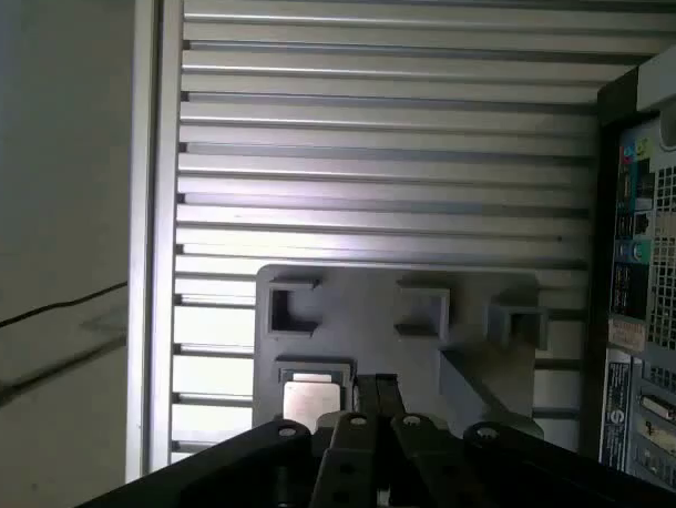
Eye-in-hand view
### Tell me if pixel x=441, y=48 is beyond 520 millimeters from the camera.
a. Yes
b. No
b.

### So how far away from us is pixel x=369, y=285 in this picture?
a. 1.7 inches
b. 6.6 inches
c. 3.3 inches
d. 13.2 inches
d.

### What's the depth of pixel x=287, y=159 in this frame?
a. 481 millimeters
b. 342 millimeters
b.

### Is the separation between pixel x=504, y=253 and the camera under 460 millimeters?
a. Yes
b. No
a.

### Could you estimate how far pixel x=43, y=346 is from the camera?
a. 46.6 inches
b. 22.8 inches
a.

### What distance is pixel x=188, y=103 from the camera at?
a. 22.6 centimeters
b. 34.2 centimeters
b.

